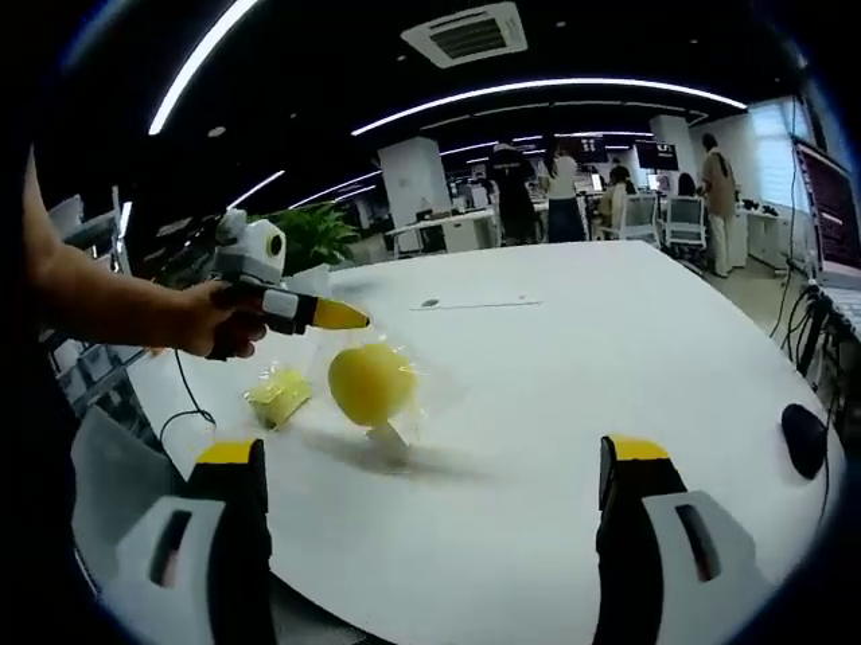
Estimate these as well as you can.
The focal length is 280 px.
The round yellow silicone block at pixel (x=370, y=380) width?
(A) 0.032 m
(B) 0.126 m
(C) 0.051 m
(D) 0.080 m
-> (D)
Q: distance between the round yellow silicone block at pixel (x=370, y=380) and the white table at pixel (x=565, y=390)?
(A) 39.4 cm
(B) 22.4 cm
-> (B)
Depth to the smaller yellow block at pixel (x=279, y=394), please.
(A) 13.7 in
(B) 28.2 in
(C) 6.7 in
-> (A)
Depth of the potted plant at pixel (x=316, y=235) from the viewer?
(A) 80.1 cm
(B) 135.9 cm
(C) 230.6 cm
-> (A)
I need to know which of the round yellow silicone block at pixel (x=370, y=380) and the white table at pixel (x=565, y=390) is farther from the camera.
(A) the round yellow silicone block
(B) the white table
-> (B)
